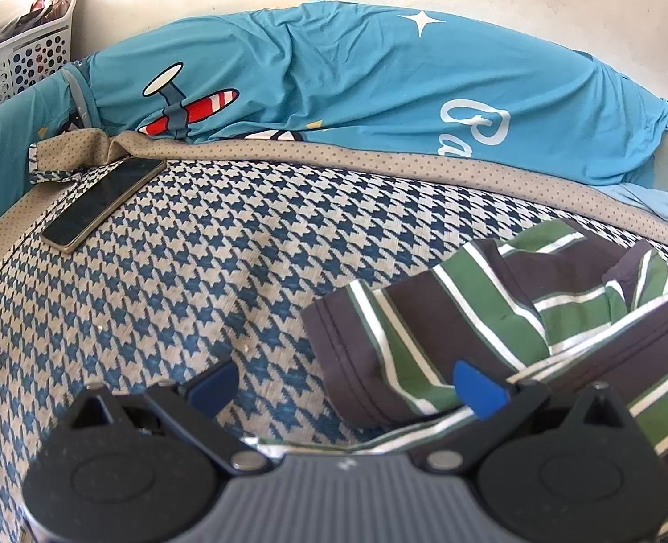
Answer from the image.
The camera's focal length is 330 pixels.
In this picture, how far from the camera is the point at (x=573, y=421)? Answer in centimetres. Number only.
5.9
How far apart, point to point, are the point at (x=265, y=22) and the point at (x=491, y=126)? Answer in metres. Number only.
0.287
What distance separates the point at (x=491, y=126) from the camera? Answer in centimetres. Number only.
30.7
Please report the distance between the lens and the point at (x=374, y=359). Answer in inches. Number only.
6.7
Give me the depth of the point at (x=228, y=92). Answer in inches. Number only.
14.2
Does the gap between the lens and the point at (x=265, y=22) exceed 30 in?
no
